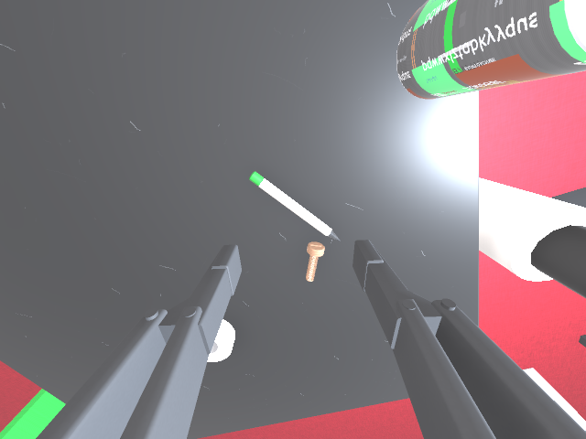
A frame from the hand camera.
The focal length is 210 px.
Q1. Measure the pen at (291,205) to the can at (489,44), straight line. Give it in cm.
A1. 15.9

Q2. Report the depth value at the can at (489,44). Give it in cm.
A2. 9.3

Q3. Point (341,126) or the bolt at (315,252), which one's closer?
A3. point (341,126)

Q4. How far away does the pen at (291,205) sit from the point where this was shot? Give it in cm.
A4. 20.8

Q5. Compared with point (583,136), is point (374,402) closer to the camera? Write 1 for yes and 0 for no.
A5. 1

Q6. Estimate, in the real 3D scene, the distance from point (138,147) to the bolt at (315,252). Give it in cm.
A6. 19.8

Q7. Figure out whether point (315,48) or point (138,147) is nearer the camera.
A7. point (315,48)

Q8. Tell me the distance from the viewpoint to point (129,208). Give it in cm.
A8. 22.0

